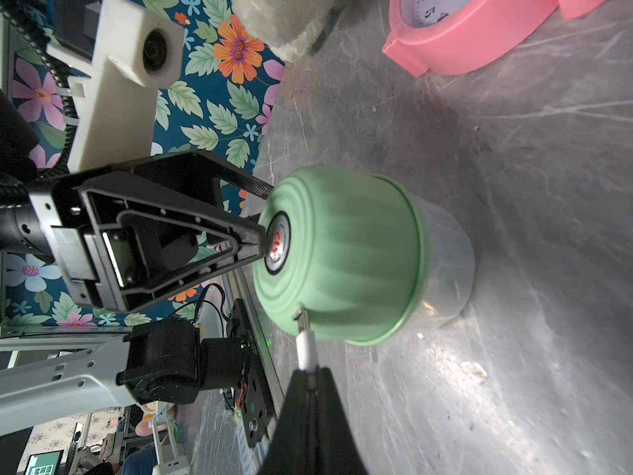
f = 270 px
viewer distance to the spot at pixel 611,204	12.0 centimeters
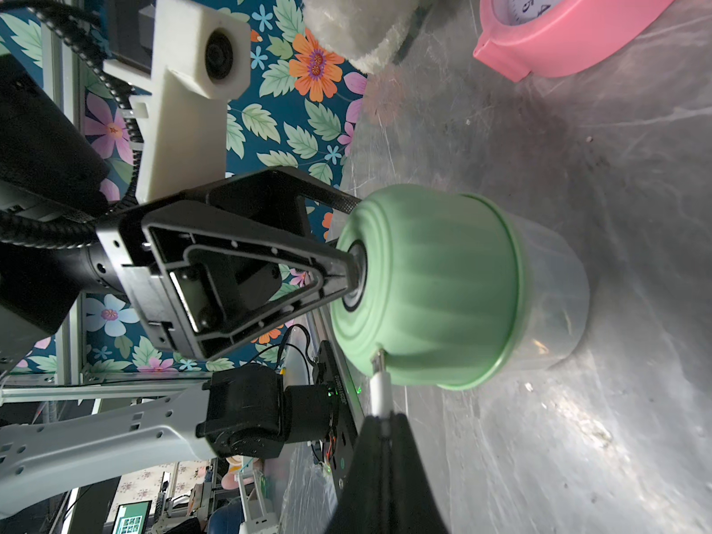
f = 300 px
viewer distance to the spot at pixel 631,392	12.1 centimeters
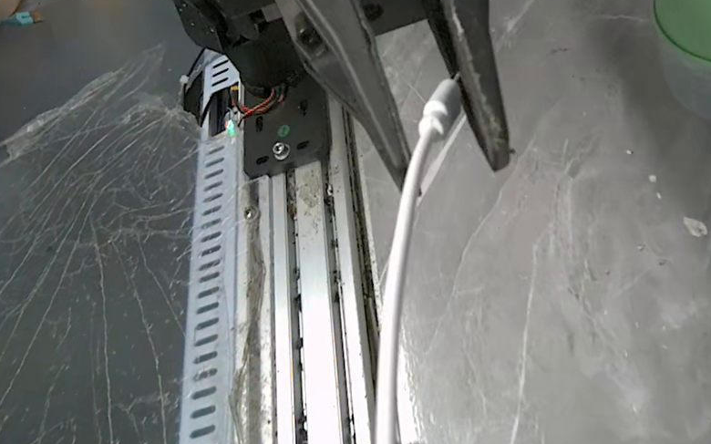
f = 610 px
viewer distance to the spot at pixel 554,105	41.6 centimeters
